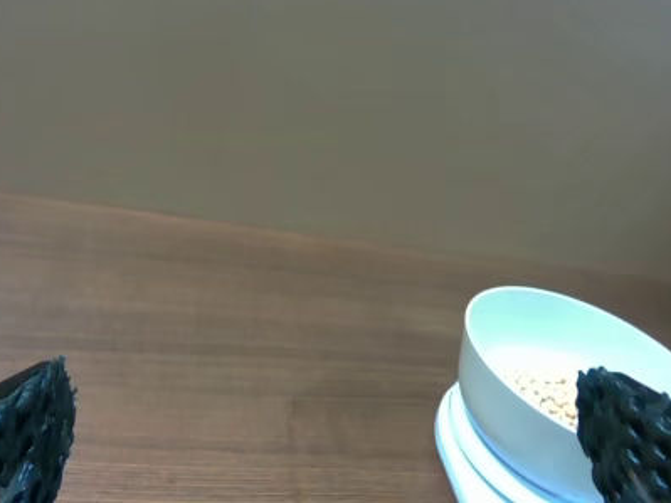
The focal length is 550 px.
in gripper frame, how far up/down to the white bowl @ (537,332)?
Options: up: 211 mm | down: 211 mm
down: 211 mm
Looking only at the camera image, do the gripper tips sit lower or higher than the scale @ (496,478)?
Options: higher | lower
higher
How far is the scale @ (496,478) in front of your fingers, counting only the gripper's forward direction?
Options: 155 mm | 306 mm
155 mm
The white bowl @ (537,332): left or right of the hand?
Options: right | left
right
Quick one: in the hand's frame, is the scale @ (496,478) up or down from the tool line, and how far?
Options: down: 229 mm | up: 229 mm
down: 229 mm
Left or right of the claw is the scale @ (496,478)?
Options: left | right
right
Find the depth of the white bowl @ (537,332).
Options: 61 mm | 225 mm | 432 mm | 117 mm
432 mm
